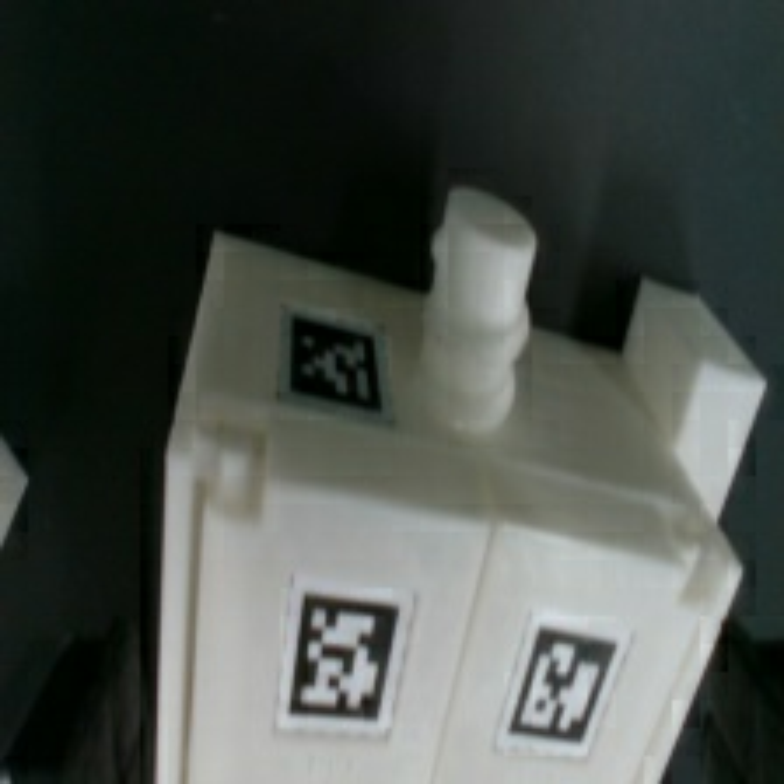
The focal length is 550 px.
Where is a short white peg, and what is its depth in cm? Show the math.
Location: (481, 299)
Endpoints: (429, 305), (530, 316)
Size in the image = sqrt((530 - 429)^2 + (316 - 305)^2) = 102 px
Physical size ≈ 2.3 cm
Distance from the camera = focal length * physical size / size in the image = 550 * 2.3 / 102 = 12.4 cm
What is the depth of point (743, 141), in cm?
15.9
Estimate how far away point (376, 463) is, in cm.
11.0
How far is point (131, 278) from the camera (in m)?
0.146
